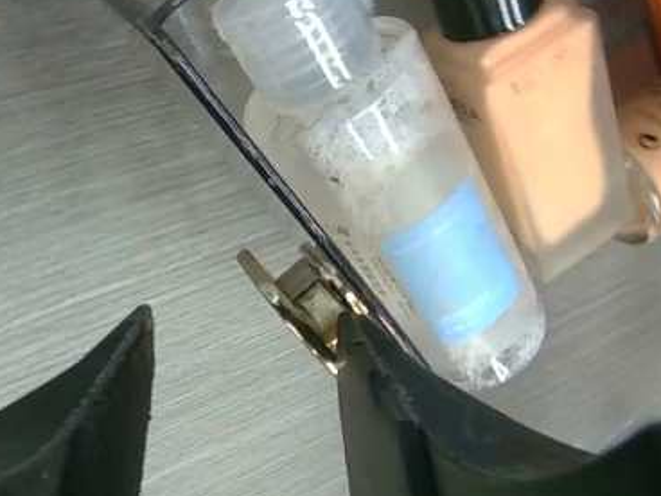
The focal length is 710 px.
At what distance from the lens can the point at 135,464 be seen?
0.122 m

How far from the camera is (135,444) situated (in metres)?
0.121

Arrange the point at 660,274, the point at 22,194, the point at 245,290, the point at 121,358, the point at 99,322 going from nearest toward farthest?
the point at 121,358 → the point at 22,194 → the point at 99,322 → the point at 245,290 → the point at 660,274

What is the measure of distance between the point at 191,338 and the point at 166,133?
0.250 ft

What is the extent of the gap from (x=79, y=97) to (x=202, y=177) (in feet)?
0.160

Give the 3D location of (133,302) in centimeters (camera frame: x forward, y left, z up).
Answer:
(23.6, 6.7, -1.9)

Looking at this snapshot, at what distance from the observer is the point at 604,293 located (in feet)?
1.280

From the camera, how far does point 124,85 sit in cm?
20.9

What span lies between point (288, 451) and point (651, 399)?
269 millimetres

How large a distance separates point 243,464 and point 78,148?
0.149 meters

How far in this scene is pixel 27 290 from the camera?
21.3cm

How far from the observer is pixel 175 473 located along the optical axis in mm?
270

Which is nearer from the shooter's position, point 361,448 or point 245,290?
point 361,448

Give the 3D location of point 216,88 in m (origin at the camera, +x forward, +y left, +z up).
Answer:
(0.226, 0.037, 0.052)

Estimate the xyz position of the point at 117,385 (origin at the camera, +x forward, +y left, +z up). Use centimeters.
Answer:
(10.3, 3.2, -2.0)

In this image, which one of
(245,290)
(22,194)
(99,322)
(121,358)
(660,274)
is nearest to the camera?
(121,358)

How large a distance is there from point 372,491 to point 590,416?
351 mm

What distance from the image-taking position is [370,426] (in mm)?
110

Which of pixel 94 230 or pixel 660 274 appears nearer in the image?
pixel 94 230

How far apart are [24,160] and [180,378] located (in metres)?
0.099

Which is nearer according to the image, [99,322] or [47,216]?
[47,216]

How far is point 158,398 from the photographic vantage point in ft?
0.833

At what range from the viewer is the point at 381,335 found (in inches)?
5.29
